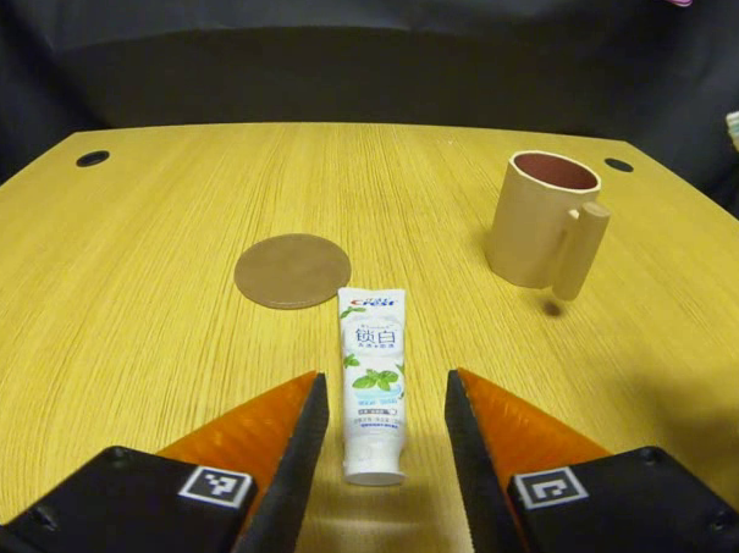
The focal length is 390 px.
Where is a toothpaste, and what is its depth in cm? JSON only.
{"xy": [371, 383], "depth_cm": 18.2}
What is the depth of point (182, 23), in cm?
48.5
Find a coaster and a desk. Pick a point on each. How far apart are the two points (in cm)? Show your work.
Coaster: at (292, 270), depth ≈ 29.6 cm
Desk: at (106, 322), depth ≈ 21.9 cm
Gap in the image plane ≈ 13.6 cm
Depth gap = 29.6 − 21.9 = 7.7 cm
Total distance = √(gap in the image plane² + depth gap²) = √(13.6² + 7.7²) = 15.6 cm
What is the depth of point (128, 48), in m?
0.480
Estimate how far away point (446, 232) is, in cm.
36.5
